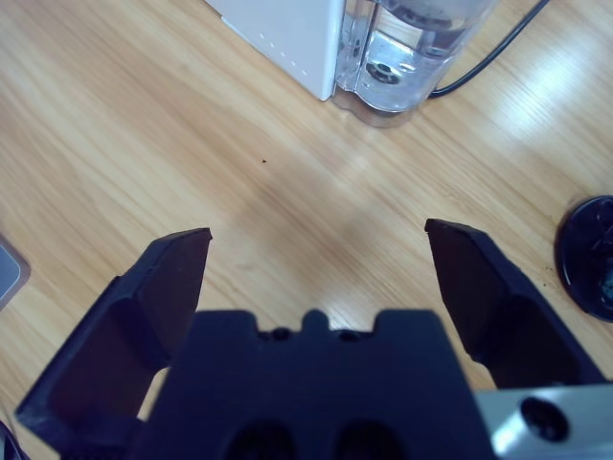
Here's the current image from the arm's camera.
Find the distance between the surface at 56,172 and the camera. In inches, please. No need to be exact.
9 inches
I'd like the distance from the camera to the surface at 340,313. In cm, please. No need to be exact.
23 centimetres
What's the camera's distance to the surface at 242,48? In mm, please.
257 millimetres
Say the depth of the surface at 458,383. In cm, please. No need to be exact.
4 centimetres
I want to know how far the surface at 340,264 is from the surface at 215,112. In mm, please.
172 millimetres
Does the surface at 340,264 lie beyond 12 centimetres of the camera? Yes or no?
yes
